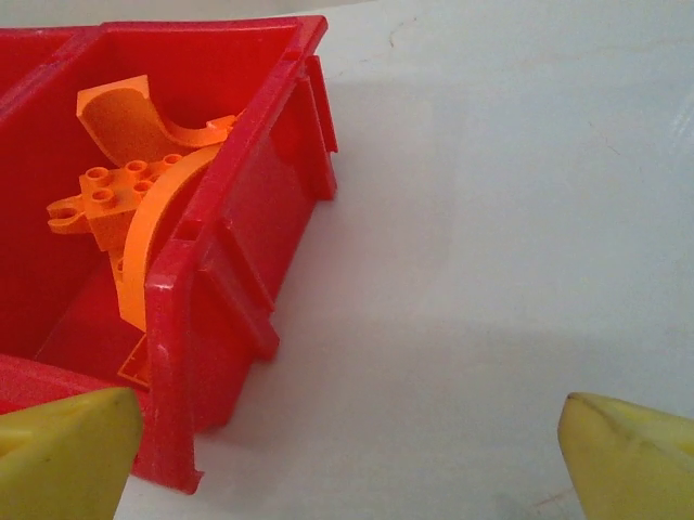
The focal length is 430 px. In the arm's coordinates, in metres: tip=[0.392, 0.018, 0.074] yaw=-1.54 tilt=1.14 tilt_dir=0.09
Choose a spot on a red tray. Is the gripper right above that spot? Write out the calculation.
Red tray: at (215, 276)
Going straight down, the gripper lands at: (374, 473)
Gap right in the image ≈ -0.037 m
Gap up in the image ≈ 0.037 m
Image right, in the arm's axes = (cos(yaw), sin(yaw)) = (cos(-1.54), sin(-1.54)) = (0.031, -1.000)
Image up, in the arm's axes = (-sin(yaw), cos(yaw)) = (1.000, 0.031)
Move = gap right × image right + gap up × image up = -0.037 × (0.031, -1.000) + 0.037 × (1.000, 0.031) = (0.036, 0.038) m
Target = tip + move = (0.392, 0.018) + (0.036, 0.038) = (0.428, 0.056) m
Distance to move = √(0.036² + 0.038²) = 0.052 m
Lined up (within 0.02 m)? 0.052 ≥ 0.02, so no
